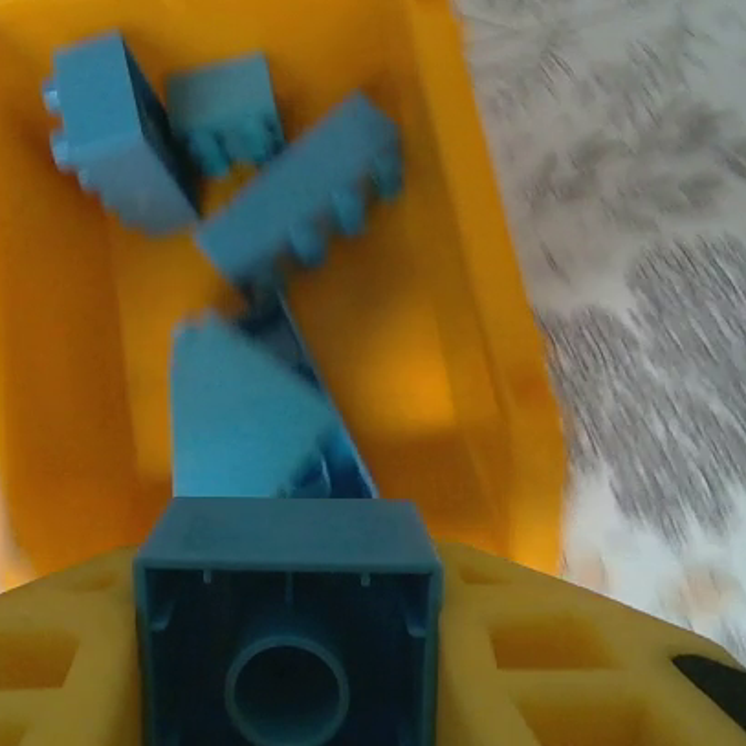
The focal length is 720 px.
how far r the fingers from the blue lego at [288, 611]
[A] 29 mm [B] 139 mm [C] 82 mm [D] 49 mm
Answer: [A]
